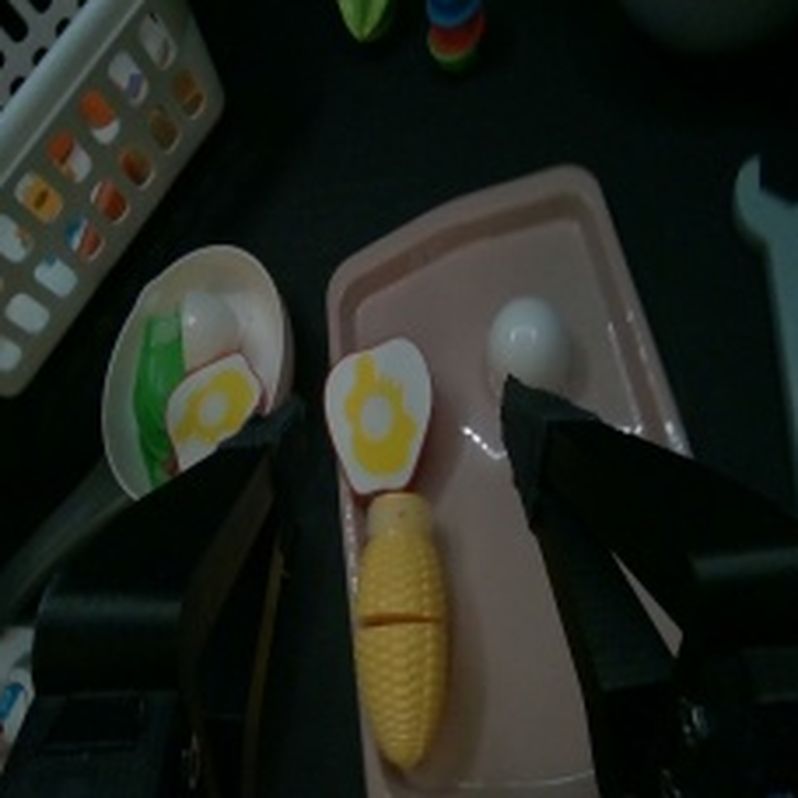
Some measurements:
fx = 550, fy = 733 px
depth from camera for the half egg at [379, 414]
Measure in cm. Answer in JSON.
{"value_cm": 26.3}
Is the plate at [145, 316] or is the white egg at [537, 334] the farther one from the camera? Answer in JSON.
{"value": "plate"}
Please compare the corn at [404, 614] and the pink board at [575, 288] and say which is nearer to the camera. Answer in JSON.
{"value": "corn"}
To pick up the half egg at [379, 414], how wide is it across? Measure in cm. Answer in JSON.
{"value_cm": 4.9}
